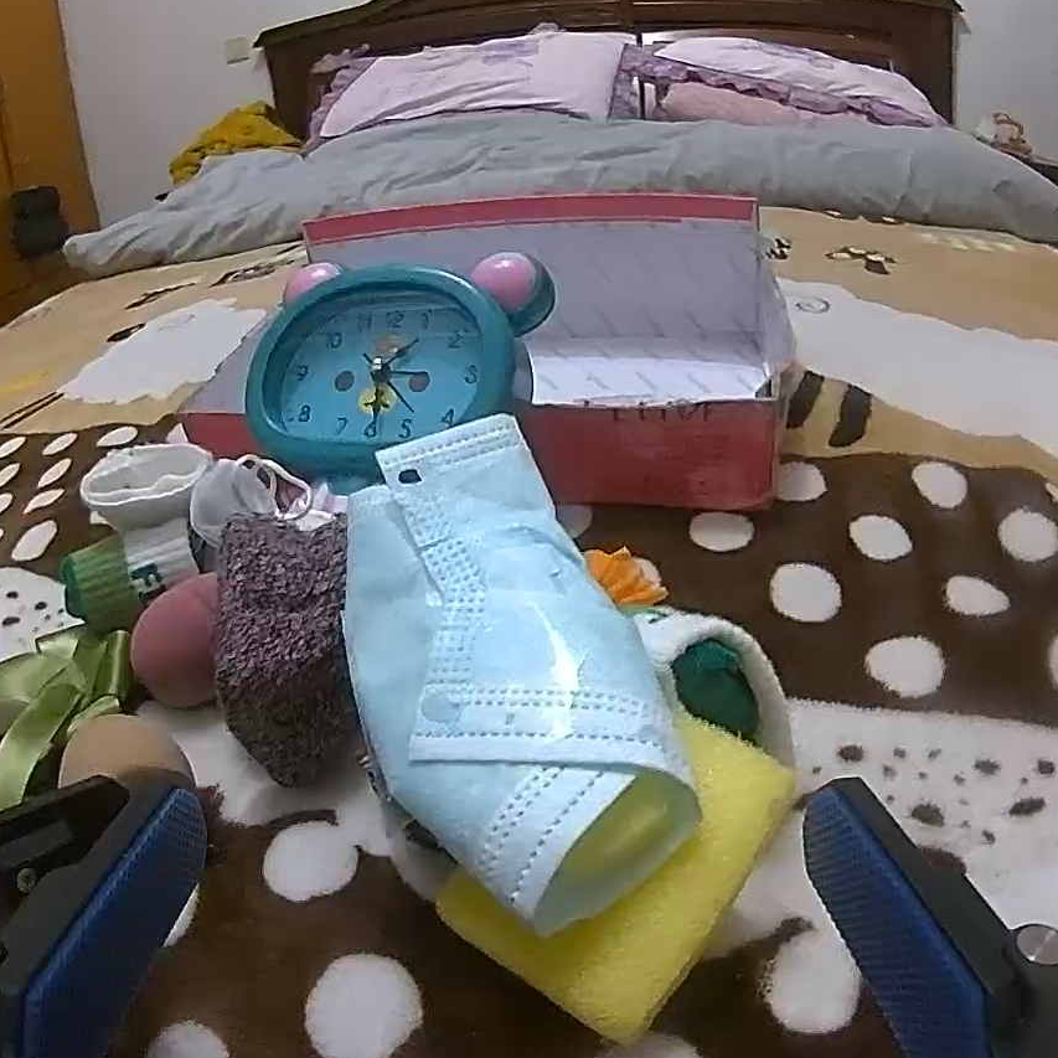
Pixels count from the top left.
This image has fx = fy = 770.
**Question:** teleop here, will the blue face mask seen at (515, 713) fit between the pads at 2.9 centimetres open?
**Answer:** No

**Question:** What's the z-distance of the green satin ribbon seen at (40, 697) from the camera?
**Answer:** 23.2 centimetres

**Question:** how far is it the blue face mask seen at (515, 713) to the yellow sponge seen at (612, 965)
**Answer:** 5.6 centimetres

